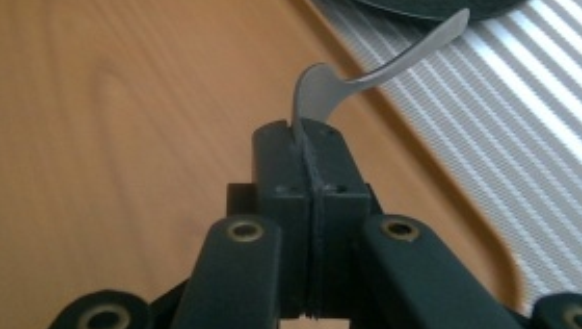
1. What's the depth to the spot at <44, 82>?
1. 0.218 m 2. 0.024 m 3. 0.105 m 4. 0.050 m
1
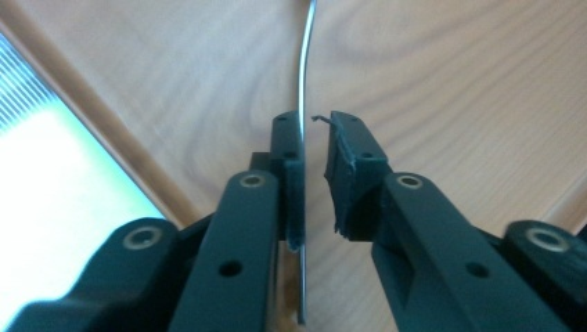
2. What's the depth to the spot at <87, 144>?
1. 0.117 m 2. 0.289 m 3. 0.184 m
1
